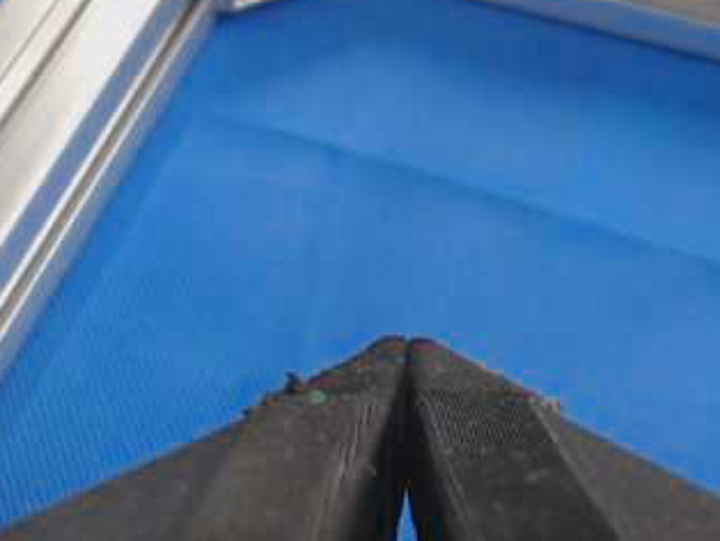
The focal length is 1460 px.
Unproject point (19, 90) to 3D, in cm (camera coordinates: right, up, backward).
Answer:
(-6.4, 3.4, -27.8)

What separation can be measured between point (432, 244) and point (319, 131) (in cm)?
3.7

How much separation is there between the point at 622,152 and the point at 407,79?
0.049 metres

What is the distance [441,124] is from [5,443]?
0.370ft

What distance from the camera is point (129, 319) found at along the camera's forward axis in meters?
0.271

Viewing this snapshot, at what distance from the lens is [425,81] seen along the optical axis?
31.5 cm

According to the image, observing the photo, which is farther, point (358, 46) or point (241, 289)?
point (358, 46)

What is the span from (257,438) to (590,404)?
0.540ft

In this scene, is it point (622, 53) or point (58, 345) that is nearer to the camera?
point (58, 345)

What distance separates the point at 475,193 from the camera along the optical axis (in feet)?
0.970

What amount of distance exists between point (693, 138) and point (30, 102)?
0.447ft

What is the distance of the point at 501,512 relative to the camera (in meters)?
0.089

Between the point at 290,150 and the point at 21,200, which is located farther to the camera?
the point at 290,150

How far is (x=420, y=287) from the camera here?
0.280 meters

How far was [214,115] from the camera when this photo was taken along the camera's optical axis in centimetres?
30.5

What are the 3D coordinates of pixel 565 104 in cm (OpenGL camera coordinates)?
(4.4, 3.6, -31.3)

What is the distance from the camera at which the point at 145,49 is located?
29.2cm

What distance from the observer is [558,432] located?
109 mm

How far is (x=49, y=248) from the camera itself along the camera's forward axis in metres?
0.270

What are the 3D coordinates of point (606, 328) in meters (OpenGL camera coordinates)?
(0.047, -0.011, -0.276)

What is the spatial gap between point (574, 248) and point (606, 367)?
1.14 inches
